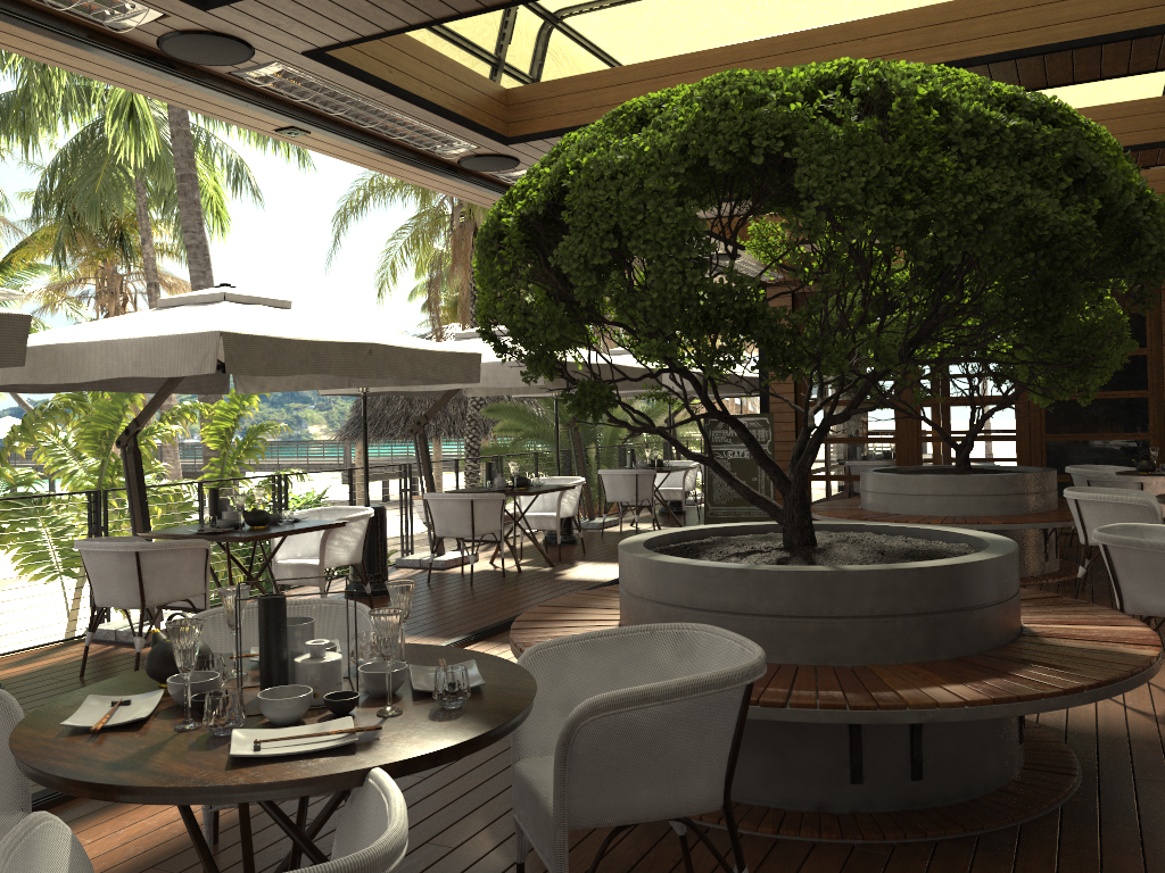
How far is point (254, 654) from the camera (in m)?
2.774
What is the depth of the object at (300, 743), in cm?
203.2
